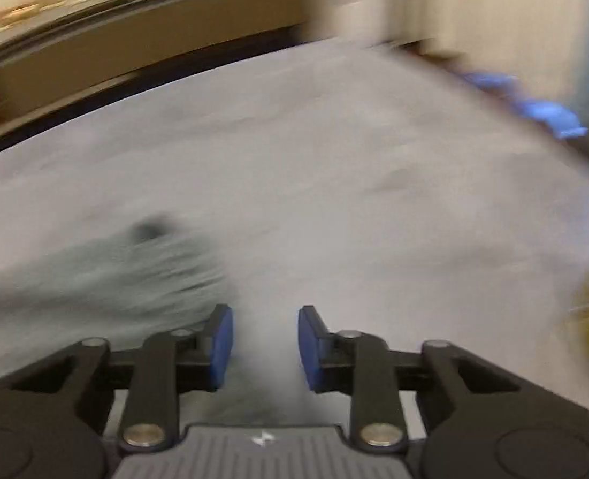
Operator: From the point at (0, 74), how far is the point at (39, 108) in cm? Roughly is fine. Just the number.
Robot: 19
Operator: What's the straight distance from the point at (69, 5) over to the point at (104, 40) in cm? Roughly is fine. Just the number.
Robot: 31
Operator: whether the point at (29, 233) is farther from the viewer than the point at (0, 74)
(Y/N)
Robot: N
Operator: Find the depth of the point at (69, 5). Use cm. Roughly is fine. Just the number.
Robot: 114
